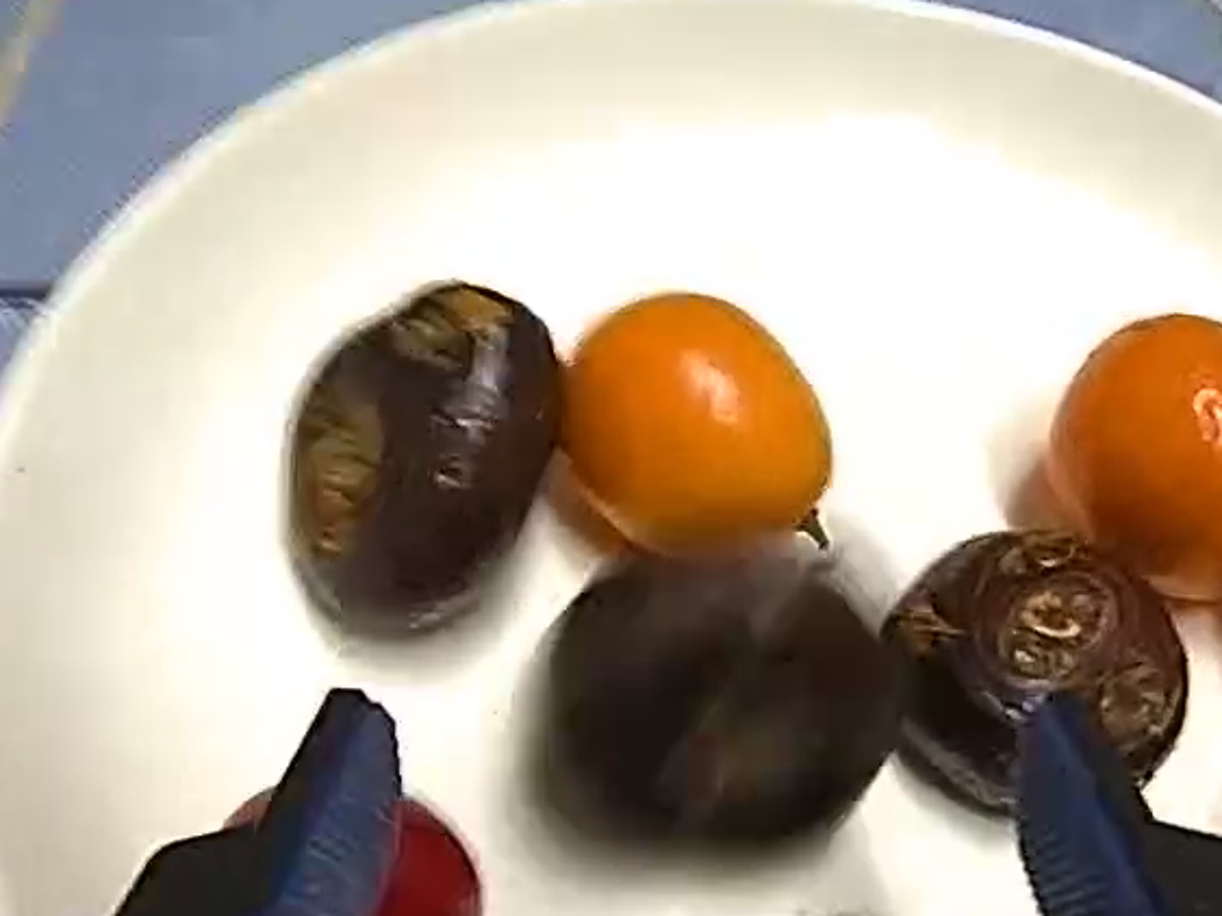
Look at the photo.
[request] Is the 9 cm finger gap too small to fit the blurred dark chestnut?
[reply] No
[request] So in this shot, is the blurred dark chestnut right or left of the white plate @ (943, 68)?
[reply] left
[request] In this photo, which way must the blurred dark chestnut travel vertically to reach the white plate @ (943, 68): up or down?
[reply] up
[request] Looking at the white plate @ (943, 68), would the blurred dark chestnut have to come closer to the camera or go farther from it to end up there?
[reply] farther
